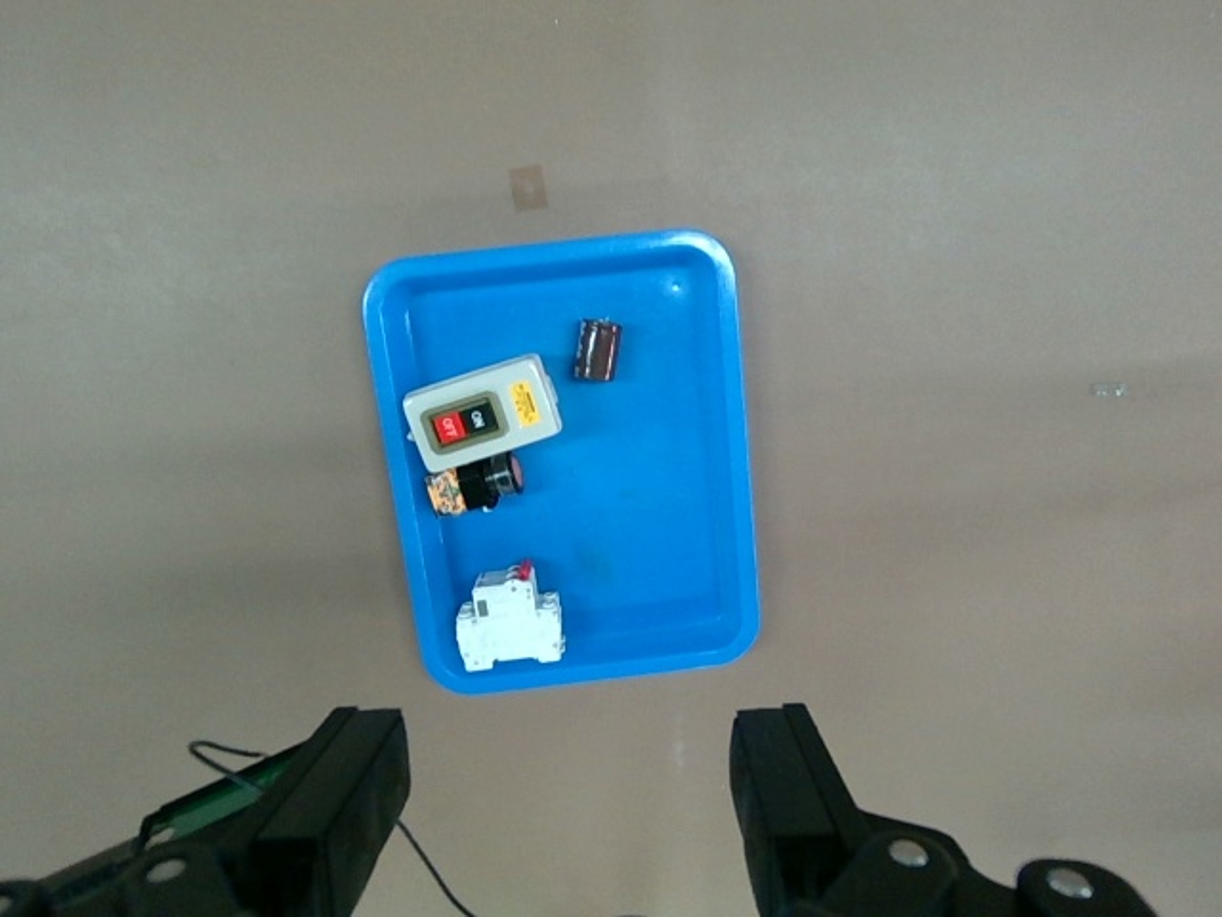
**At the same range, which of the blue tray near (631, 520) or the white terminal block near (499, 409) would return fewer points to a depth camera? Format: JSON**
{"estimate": "the white terminal block"}

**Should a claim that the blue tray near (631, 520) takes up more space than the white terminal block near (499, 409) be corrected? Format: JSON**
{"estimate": "no"}

